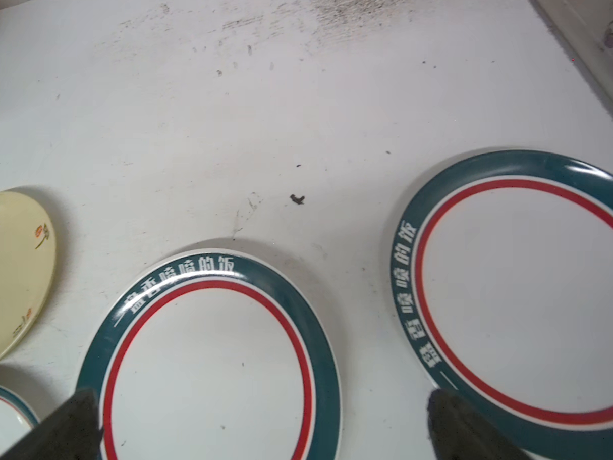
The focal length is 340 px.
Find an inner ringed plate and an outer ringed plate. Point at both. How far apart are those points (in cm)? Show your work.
Inner ringed plate: pixel (210, 382), depth ≈ 22.9 cm
Outer ringed plate: pixel (546, 300), depth ≈ 21.4 cm
Difference across the image ≈ 22.1 cm
Depth difference = 22.9 − 21.4 = 1.5 cm
Total distance = √(difference across the image² + depth difference²) = √(22.1² + 1.5²) = 22.2 cm
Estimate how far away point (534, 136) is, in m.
0.260
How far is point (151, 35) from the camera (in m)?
0.390
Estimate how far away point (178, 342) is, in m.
0.243
